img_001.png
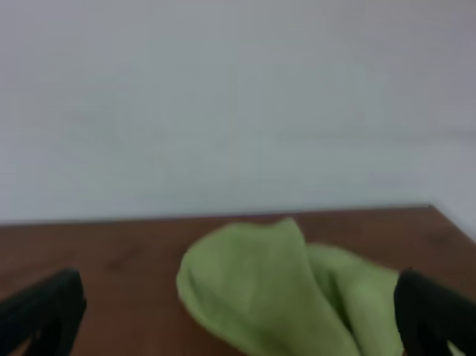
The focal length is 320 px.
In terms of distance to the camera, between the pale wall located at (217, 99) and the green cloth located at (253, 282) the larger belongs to the pale wall.
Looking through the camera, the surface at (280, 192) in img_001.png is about fifty-three centimetres away.
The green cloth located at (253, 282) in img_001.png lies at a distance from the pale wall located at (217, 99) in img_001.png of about twenty-four centimetres.
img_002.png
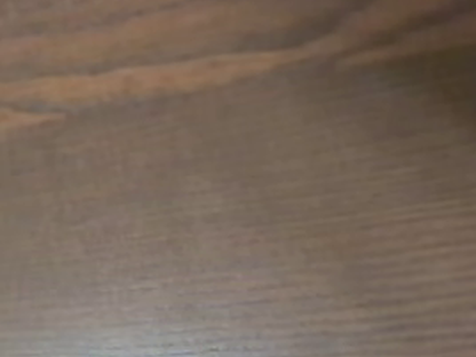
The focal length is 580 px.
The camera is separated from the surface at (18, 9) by thirty-one centimetres.
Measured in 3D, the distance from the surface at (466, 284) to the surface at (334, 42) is twelve centimetres.
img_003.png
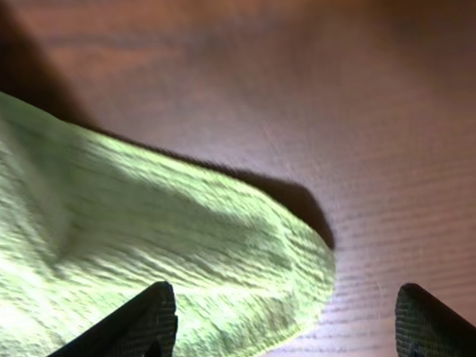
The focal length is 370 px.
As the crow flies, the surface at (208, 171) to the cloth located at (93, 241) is six centimetres.
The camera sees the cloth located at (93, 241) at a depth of seventeen centimetres.
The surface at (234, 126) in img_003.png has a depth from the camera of sixteen centimetres.
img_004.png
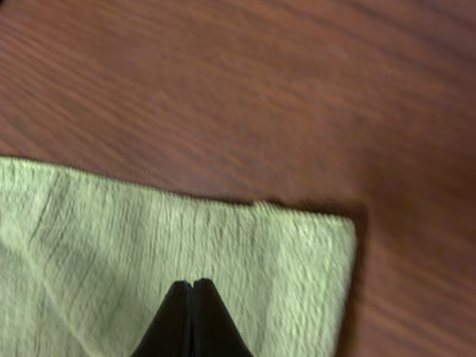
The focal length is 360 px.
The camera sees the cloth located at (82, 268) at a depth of twenty centimetres.
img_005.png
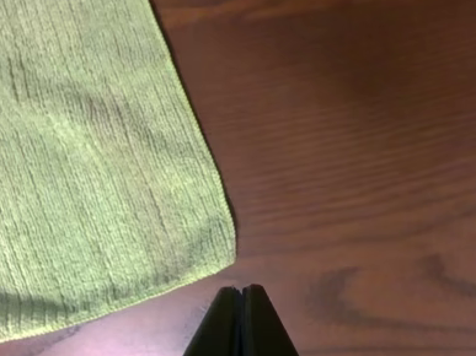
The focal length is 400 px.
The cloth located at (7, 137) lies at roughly twenty-seven centimetres from the camera.
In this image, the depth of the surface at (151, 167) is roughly twenty-seven centimetres.
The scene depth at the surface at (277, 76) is twenty-seven centimetres.
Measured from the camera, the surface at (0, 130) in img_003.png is fifteen centimetres away.
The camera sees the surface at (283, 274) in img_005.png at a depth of twenty-seven centimetres.
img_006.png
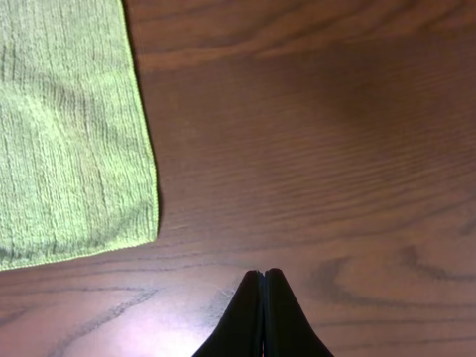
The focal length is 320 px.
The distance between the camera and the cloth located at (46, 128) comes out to twenty-eight centimetres.
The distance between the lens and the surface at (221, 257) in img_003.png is eighteen centimetres.
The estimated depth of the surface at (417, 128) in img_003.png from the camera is fifteen centimetres.
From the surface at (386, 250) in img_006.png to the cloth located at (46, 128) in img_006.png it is thirty centimetres.
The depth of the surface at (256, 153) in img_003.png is sixteen centimetres.
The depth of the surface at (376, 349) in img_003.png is nineteen centimetres.
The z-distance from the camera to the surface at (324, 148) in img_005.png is twenty-seven centimetres.
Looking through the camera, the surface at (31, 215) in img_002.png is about twenty-nine centimetres away.
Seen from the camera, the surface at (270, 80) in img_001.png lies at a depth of forty-three centimetres.
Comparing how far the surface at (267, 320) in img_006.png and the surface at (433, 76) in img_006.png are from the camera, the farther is the surface at (433, 76) in img_006.png.
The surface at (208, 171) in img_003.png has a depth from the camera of seventeen centimetres.
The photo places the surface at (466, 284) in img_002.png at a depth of twenty-five centimetres.
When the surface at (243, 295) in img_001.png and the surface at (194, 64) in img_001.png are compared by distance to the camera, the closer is the surface at (243, 295) in img_001.png.
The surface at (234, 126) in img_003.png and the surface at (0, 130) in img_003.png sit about nine centimetres from each other.
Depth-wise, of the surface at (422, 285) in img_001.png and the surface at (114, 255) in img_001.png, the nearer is the surface at (422, 285) in img_001.png.
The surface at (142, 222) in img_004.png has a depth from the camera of nineteen centimetres.
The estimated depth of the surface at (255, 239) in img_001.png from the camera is forty centimetres.
